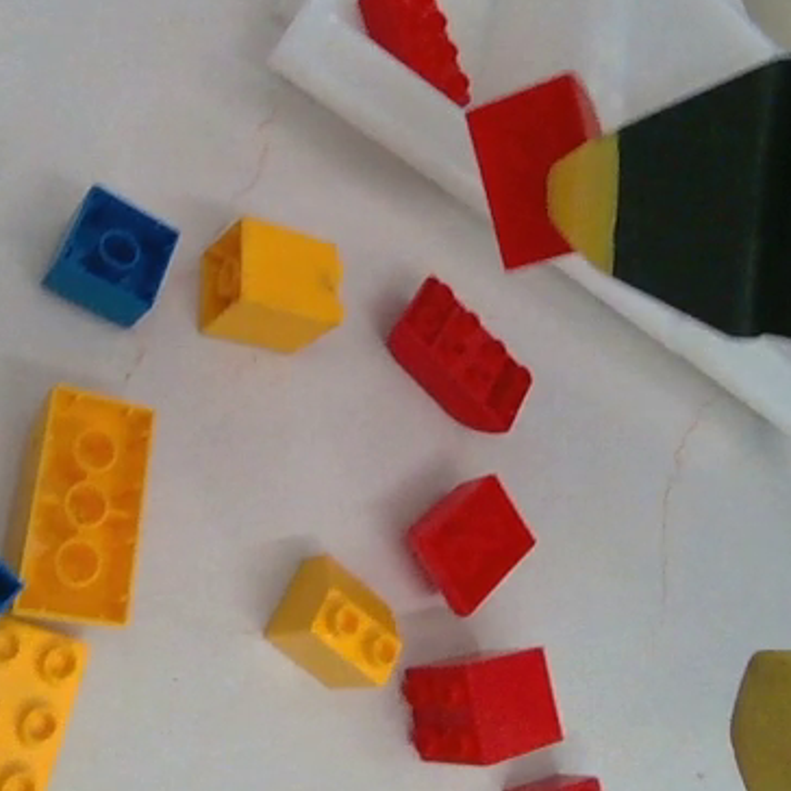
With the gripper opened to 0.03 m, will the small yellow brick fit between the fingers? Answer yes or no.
No.
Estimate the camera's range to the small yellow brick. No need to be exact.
0.25 m.
